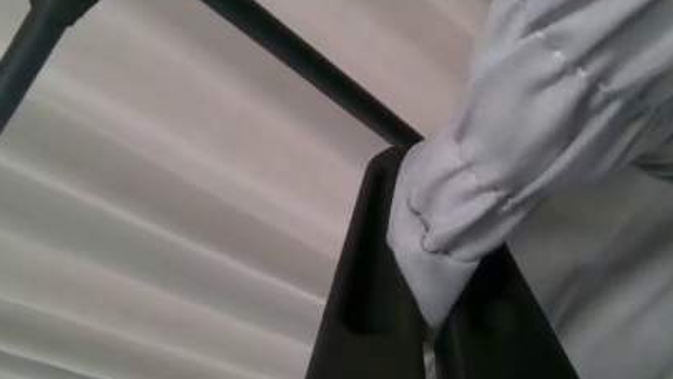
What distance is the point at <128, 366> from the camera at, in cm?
160 cm
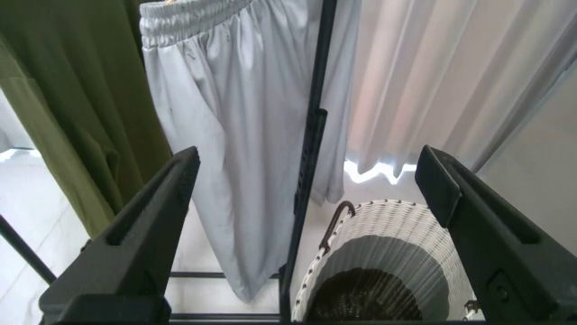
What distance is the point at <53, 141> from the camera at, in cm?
37 cm
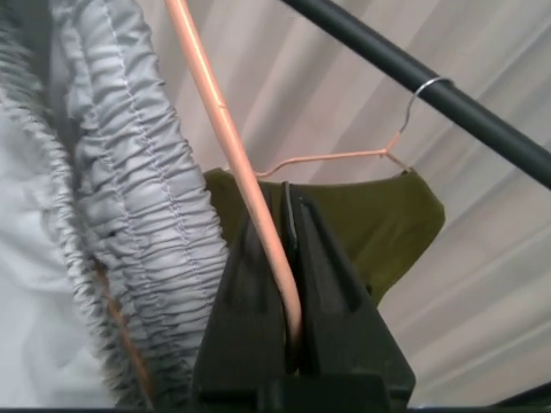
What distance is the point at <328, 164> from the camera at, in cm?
116 cm
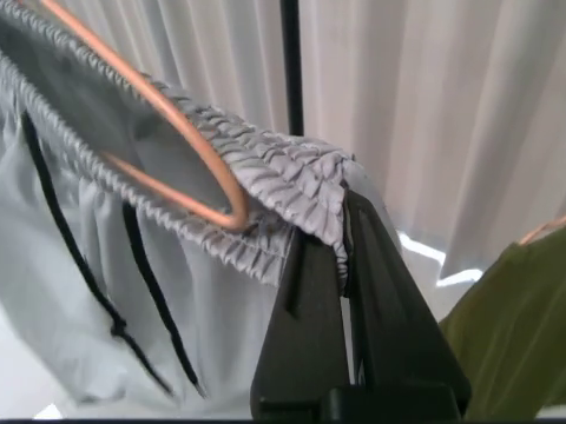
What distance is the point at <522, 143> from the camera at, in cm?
99 cm
